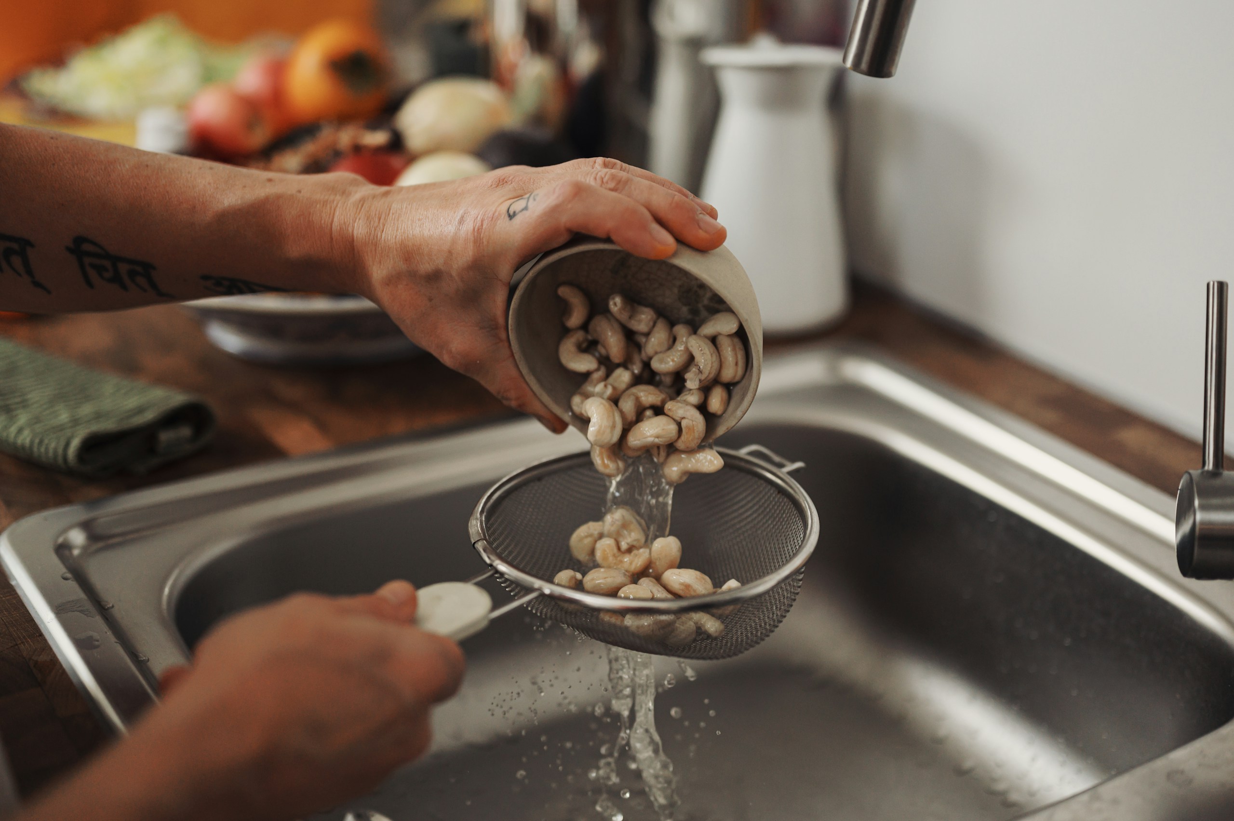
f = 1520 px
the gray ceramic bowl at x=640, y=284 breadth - 10.7 cm.
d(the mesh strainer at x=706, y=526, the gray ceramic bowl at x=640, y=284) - 13.9 cm.
